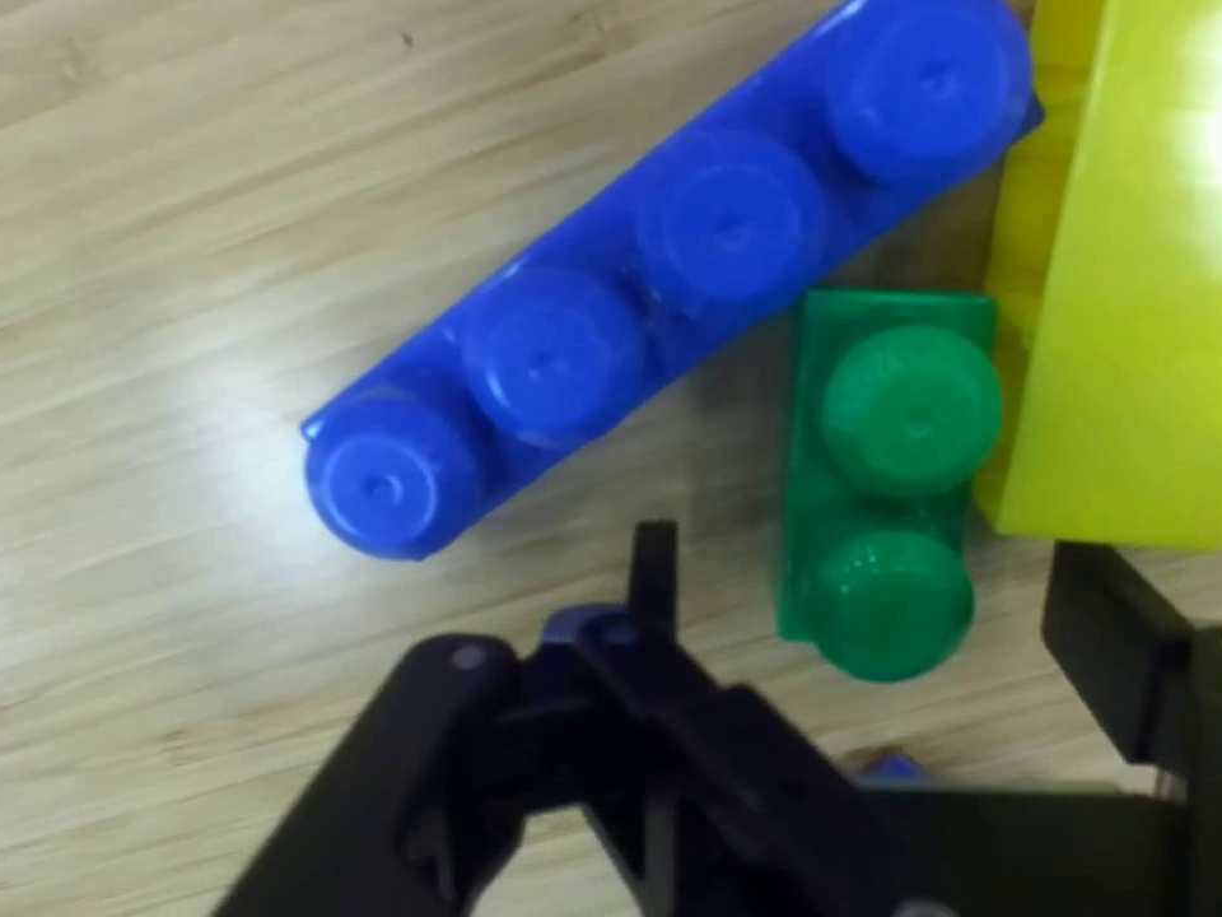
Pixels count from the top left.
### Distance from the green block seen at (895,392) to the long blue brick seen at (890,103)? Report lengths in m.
Somewhere around 0.039 meters.

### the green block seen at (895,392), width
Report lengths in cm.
Looks like 3.0 centimeters.

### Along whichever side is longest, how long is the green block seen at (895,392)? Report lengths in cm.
About 6.2 centimeters, I think.

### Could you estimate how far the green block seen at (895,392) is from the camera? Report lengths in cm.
13.4 centimeters from the camera.

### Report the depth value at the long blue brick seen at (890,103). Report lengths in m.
Somewhere near 0.119 meters.

